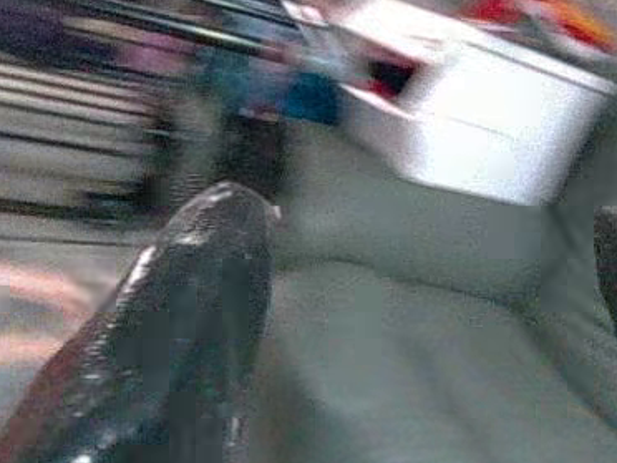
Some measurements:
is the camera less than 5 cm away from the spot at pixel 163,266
No

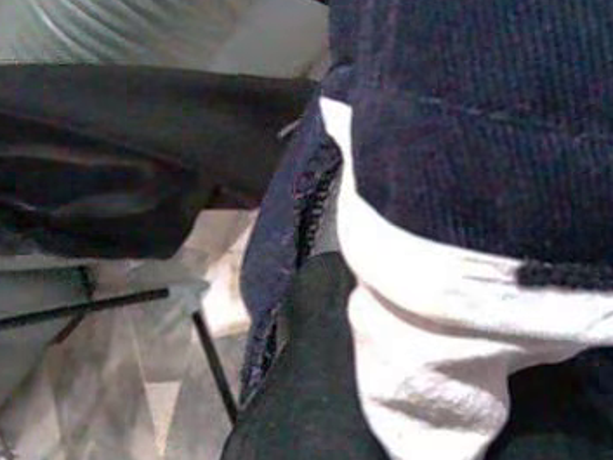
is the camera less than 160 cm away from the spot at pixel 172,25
Yes

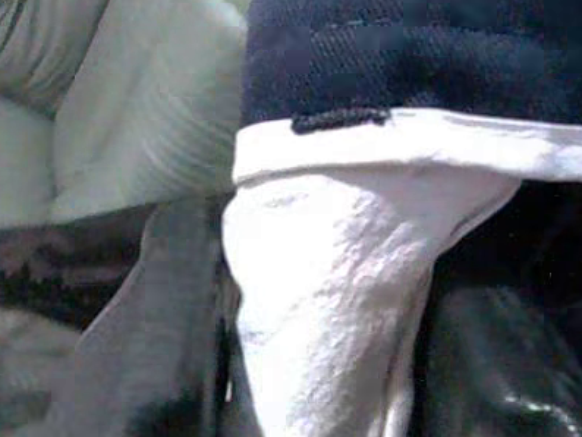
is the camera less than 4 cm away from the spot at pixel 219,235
No

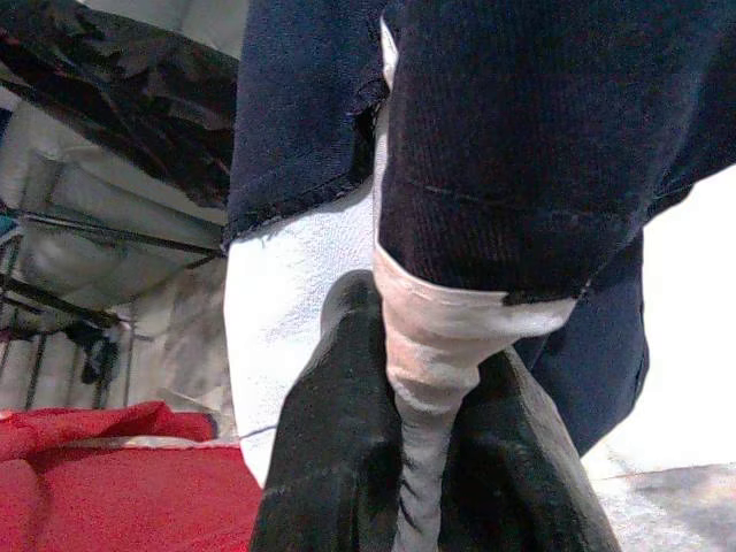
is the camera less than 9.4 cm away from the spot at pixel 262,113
No

